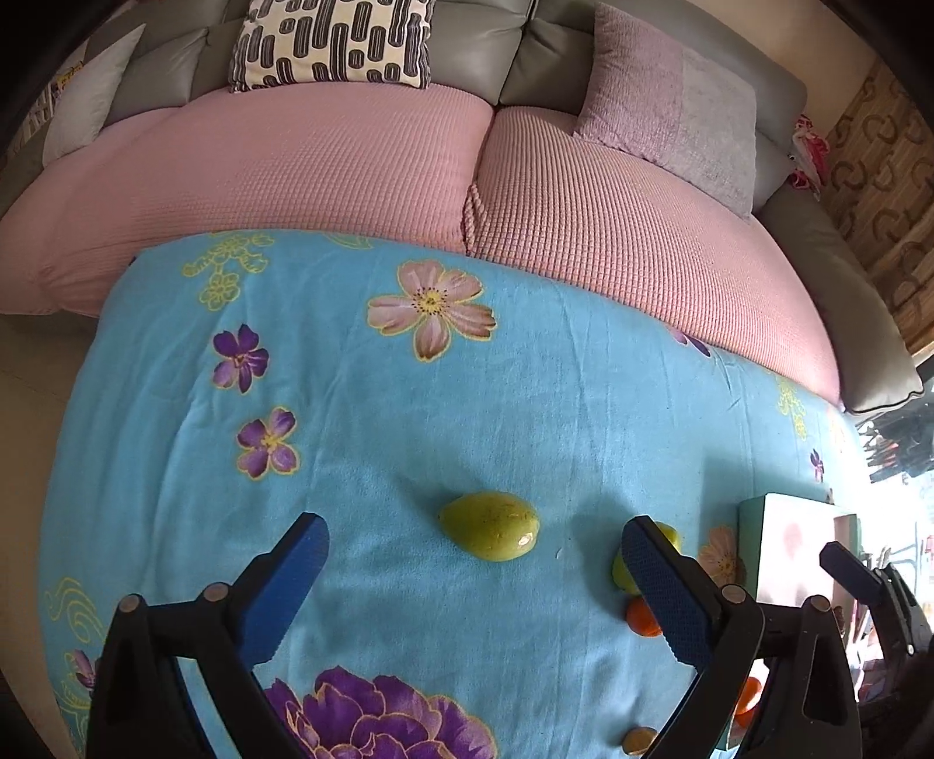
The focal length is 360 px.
- With respect to the green fruit at (494,525), is the blue floral cloth at (261,378) on the right or the left as seen in the photo?
- left
- Is a finger opening of 20 mm too small for the green fruit at (494,525)? Return a boolean.
- true
- To place the blue floral cloth at (261,378) at the green fruit at (494,525), would a person move it down or up in the picture?
- down
